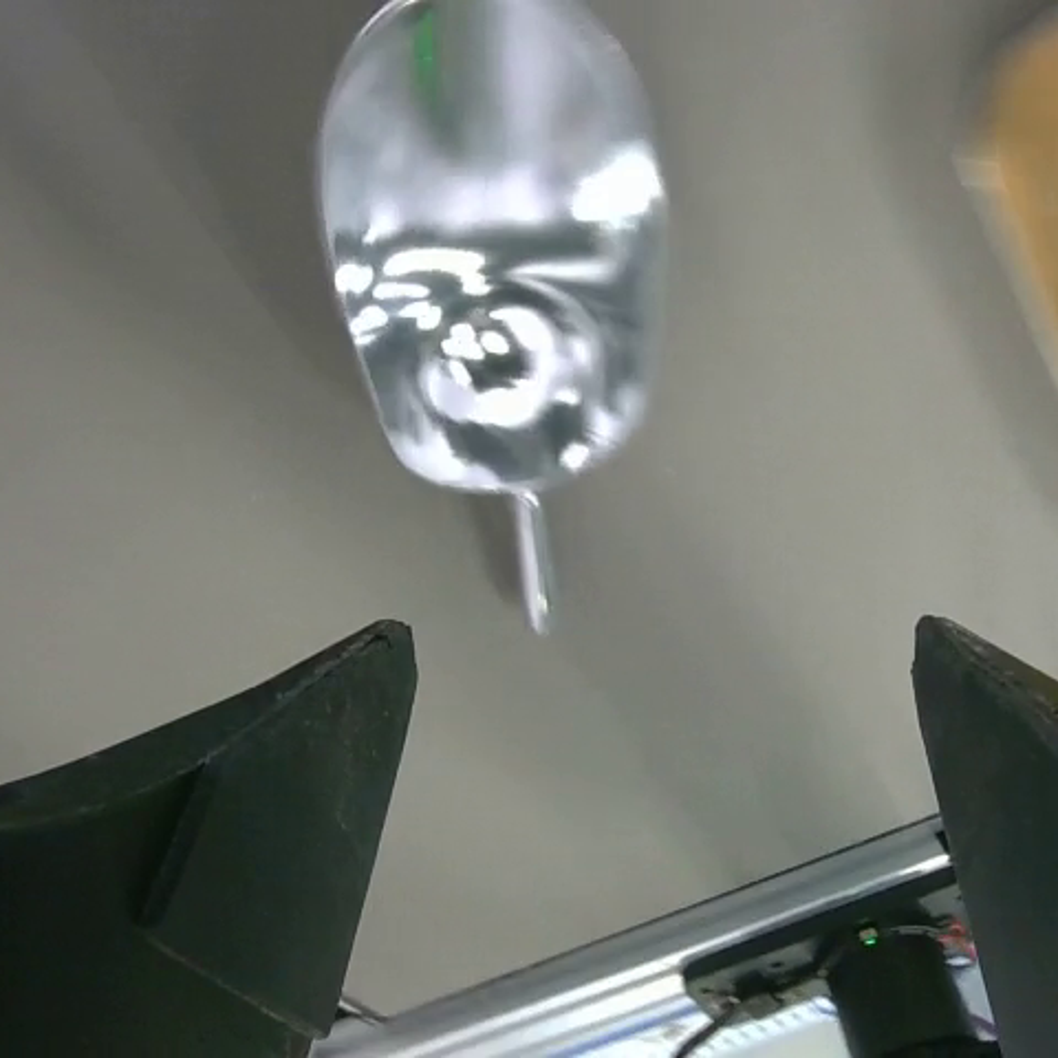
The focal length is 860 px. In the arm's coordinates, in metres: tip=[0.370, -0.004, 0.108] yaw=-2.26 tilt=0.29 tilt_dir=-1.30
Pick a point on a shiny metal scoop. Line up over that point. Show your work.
Shiny metal scoop: at (494, 186)
Spot straight below the gripper: (613, 436)
Gap right in the picture ≈ -0.020 m
Gap up in the picture ≈ 0.064 m
Picture right, in the arm's axes = (cos(yaw), sin(yaw)) = (cos(-2.26), sin(-2.26)) = (-0.636, -0.772)
Picture up, in the arm's axes = (-sin(yaw), cos(yaw)) = (0.772, -0.636)
Move = gap right × picture right + gap up × picture up = -0.020 × (-0.636, -0.772) + 0.064 × (0.772, -0.636) = (0.062, -0.025) m
Target = tip + move = (0.370, -0.004) + (0.062, -0.025) = (0.432, -0.029) m
Distance to move = √(0.062² + (-0.025)²) = 0.067 m
Lined up to begin with (within 0.02 m)? 0.067 ≥ 0.02, so no
